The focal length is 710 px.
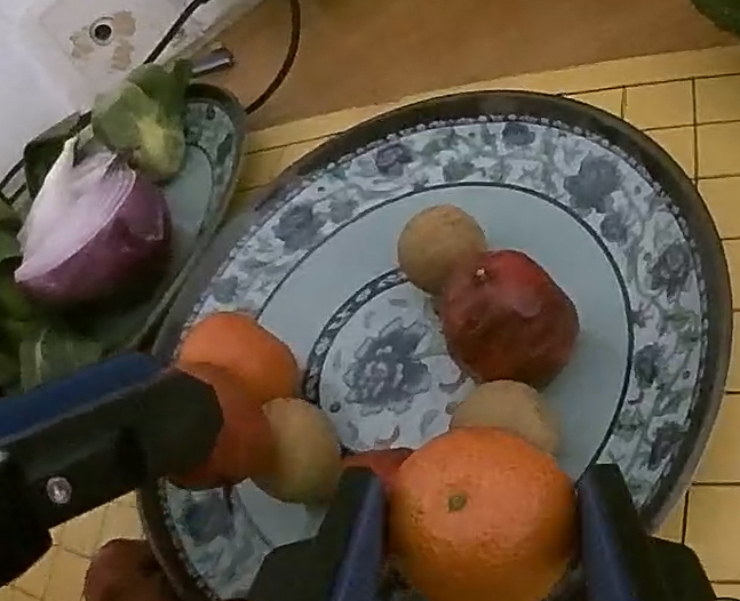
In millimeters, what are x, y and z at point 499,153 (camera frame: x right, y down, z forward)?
(40, -46, 214)

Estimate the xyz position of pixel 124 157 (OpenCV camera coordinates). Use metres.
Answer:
(-0.101, -0.057, 0.268)

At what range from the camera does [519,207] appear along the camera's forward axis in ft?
0.662

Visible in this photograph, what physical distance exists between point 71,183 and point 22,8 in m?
0.193

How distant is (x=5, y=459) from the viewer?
11.0 centimetres

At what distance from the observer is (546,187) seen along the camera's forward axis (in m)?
0.200

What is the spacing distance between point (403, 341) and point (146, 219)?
0.357 feet

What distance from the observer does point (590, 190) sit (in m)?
0.188

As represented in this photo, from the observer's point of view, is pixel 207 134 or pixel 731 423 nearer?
pixel 731 423

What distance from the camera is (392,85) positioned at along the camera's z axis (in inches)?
11.45

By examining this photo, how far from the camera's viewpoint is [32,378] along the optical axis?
0.242 metres

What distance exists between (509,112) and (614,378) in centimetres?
9.5

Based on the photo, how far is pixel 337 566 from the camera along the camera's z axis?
9.2 centimetres

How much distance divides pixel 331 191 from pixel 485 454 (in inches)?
5.71

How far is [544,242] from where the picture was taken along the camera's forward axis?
0.190 meters

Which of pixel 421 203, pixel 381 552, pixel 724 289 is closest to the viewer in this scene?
pixel 381 552

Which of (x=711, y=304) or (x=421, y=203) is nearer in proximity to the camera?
(x=711, y=304)

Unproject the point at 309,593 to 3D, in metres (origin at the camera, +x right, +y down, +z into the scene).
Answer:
(-0.009, 0.038, 0.087)

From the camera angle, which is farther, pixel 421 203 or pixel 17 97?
pixel 17 97

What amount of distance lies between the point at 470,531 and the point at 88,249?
17.4cm

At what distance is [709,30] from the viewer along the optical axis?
0.717ft

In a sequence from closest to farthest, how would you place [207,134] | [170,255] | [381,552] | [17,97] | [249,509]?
[381,552], [249,509], [170,255], [207,134], [17,97]

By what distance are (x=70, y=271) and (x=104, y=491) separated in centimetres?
12.9
